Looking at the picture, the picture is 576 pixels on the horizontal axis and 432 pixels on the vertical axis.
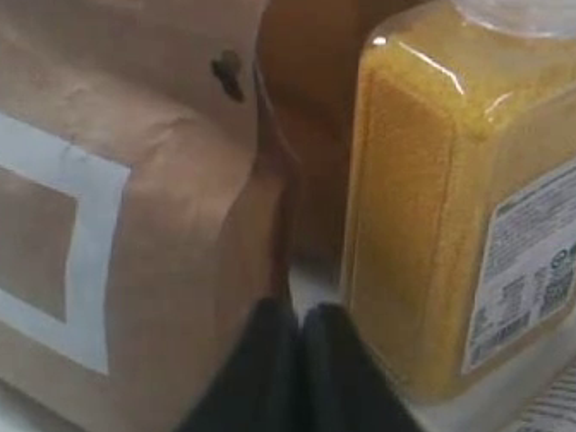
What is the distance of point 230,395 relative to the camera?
0.091m

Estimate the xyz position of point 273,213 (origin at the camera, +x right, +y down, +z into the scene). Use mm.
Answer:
(-4, -1, 222)

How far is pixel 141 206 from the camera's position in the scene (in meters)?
0.212

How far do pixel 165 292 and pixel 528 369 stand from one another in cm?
15.5

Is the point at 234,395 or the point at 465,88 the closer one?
the point at 234,395

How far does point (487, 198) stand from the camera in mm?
236

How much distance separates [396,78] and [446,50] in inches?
0.62

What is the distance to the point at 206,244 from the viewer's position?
0.208m

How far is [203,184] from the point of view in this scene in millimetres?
206

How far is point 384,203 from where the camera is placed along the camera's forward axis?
26.1 centimetres

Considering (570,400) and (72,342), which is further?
(570,400)

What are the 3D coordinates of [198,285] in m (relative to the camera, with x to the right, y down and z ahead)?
(-0.023, 0.017, 0.216)

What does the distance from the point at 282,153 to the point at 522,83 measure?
0.067 meters

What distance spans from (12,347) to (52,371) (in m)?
0.018

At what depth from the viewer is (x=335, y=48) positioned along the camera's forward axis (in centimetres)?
27.8

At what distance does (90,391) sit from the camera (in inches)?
9.97

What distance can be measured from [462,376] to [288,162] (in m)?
0.113

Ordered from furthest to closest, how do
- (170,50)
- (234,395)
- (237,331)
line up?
1. (237,331)
2. (170,50)
3. (234,395)

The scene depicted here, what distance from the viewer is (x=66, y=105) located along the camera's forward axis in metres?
0.223

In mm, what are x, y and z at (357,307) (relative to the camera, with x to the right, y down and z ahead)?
(25, 32, 302)

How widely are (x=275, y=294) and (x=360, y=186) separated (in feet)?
0.152

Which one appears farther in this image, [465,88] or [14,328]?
[14,328]

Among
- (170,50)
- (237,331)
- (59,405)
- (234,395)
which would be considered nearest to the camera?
(234,395)
